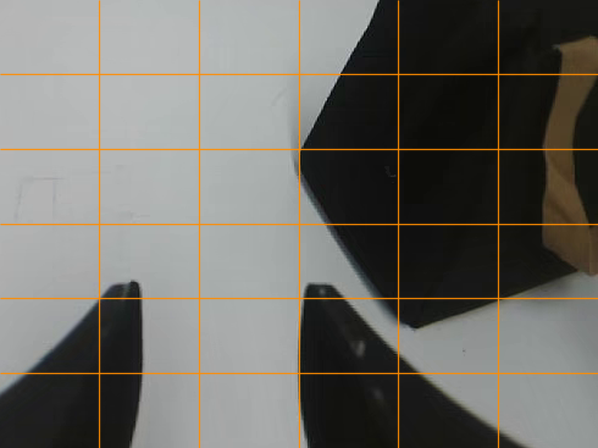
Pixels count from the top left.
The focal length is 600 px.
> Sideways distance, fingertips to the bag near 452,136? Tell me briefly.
Best guess: 116 millimeters to the right.
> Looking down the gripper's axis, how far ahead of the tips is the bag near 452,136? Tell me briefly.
Something like 185 millimeters.
